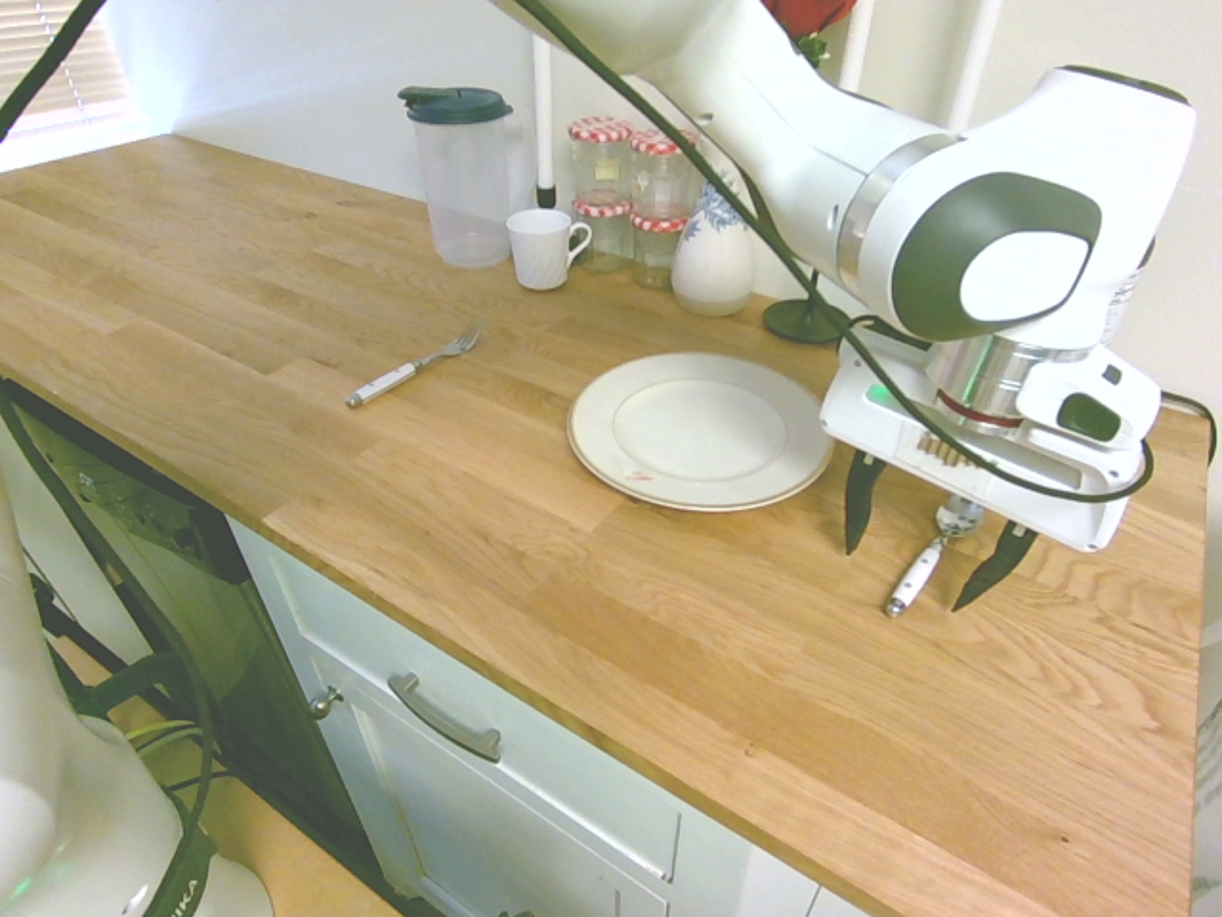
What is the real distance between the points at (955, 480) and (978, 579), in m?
0.080
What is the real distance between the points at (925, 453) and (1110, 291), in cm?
14.7
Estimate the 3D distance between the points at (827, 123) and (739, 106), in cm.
5.7
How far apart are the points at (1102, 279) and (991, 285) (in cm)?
8.7
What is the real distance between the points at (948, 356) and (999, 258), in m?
0.114
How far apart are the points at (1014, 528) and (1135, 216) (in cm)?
20.5
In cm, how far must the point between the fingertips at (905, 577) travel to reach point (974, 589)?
5.6
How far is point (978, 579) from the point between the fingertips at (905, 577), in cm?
6.1
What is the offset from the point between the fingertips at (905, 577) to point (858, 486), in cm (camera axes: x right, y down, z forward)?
-4.2, -7.1, -1.7
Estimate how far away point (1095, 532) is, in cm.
45.4
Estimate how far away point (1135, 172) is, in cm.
35.9
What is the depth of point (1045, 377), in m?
0.420
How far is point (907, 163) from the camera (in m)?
0.360
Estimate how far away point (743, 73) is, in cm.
37.6
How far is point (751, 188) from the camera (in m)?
0.448
